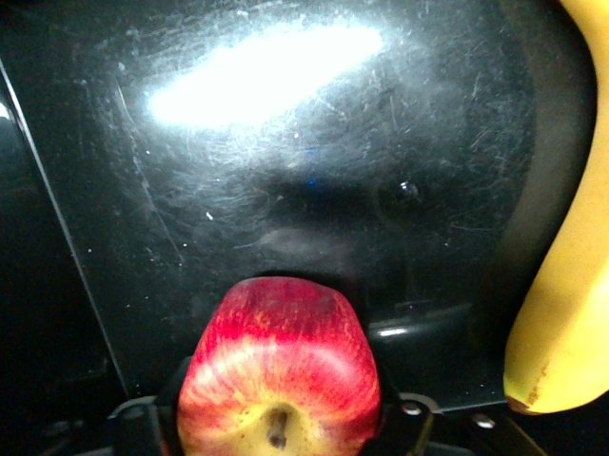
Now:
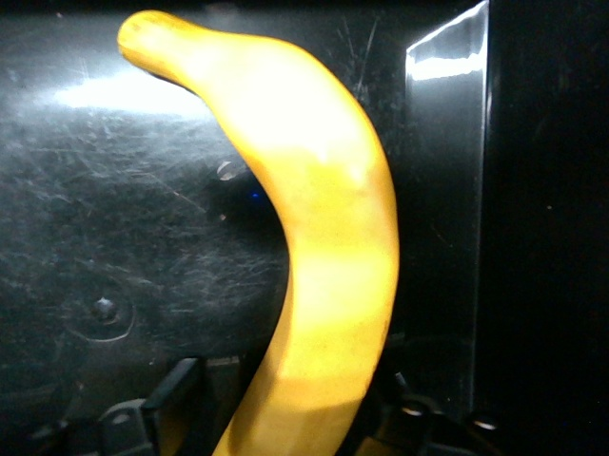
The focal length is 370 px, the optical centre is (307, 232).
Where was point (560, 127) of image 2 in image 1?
out of view
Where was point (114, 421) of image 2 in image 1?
on the gripper
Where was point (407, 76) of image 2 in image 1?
out of view
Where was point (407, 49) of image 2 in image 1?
out of view
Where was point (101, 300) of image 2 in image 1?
[404, 186]
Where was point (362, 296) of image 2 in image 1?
out of view
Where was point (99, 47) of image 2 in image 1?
out of view
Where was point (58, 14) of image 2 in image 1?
out of view
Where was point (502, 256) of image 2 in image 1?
out of view
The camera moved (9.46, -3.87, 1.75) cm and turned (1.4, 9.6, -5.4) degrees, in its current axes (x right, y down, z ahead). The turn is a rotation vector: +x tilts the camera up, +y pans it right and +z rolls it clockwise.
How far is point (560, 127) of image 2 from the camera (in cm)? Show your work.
Match in image 1: out of view, so can't triangulate
Depth ≈ 11.4 cm
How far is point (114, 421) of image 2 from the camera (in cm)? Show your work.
Match in image 1: it moves with the camera, so can't triangulate
Depth ≈ 10.7 cm
